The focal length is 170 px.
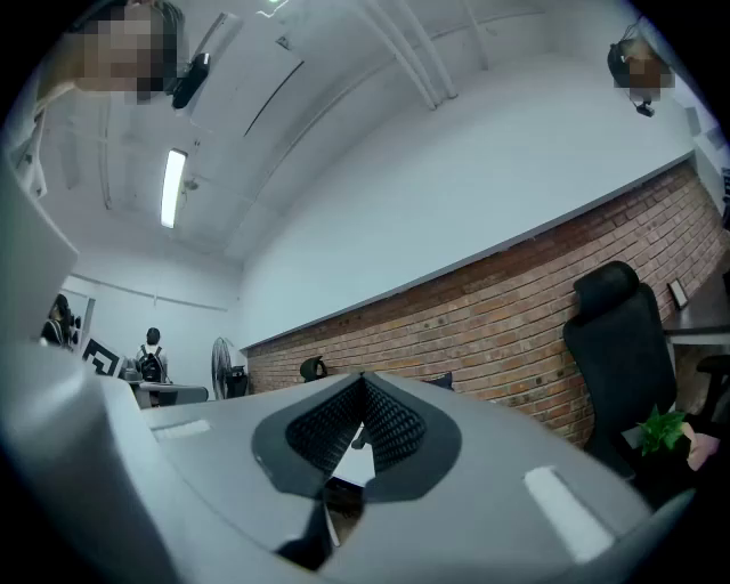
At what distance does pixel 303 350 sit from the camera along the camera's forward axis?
148.0cm

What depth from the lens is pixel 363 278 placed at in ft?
3.444

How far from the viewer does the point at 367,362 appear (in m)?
1.073

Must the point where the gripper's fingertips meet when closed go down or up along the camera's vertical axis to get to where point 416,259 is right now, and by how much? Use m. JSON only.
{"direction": "up", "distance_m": 0.207}

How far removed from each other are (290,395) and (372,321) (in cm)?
106.0

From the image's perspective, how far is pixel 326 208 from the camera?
1.449m

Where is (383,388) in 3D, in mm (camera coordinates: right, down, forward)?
(10, 55, 88)

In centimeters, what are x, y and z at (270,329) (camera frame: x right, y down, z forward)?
(-100.2, 42.4, 166.5)

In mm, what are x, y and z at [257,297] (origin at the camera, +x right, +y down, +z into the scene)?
(-1431, 106, 2055)

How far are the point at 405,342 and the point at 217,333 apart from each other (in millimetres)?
2821

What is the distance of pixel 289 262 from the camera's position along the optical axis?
5.482ft

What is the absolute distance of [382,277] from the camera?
0.969m

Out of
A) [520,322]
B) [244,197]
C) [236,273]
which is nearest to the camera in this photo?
[520,322]

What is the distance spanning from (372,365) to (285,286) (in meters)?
1.132

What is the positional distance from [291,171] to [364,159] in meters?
0.896

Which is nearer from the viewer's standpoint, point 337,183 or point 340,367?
point 340,367

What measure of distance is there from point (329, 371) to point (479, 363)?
1041mm

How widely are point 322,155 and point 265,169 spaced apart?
66.9cm

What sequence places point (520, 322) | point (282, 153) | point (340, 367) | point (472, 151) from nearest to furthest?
1. point (520, 322)
2. point (472, 151)
3. point (340, 367)
4. point (282, 153)

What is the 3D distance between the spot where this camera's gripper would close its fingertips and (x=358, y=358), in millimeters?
1098

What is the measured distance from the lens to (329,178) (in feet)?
5.091

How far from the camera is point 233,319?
241.4 cm

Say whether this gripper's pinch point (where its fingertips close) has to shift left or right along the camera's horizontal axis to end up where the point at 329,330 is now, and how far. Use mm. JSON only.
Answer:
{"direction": "left", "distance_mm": 284}

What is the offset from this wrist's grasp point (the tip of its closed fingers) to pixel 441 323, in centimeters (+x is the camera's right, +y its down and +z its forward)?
(41.3, 12.9, 75.0)

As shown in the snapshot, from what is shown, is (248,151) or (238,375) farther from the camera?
(238,375)

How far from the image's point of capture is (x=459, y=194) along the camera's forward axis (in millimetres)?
770

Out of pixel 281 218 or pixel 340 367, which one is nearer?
pixel 340 367
